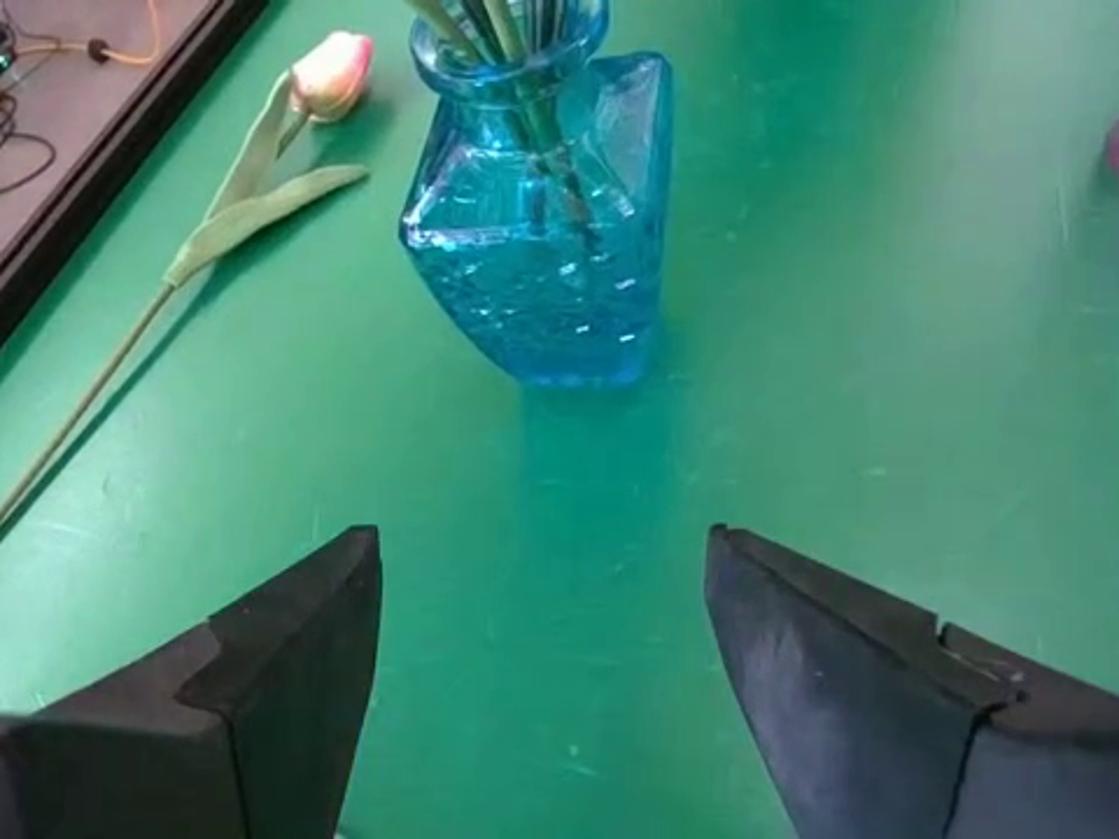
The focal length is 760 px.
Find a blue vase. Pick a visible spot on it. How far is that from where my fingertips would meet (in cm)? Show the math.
Where the fingertips would meet: pixel (552, 558), depth ≈ 11.0 cm
Blue vase: pixel (539, 222), depth ≈ 18.7 cm
Ahead = object depth − fingertip depth = 18.7 − 11.0 = 7.7 cm
Right of the fingertips ≈ 0.4 cm
Down from the fingertips ≈ -7.0 cm
Distance = √(ahead² + right² + down²) = √(7.7² + 0.4² + (-7.0)²) = 10.4 cm
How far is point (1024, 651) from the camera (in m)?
0.19
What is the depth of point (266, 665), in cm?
6.5
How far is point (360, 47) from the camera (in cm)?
36.6
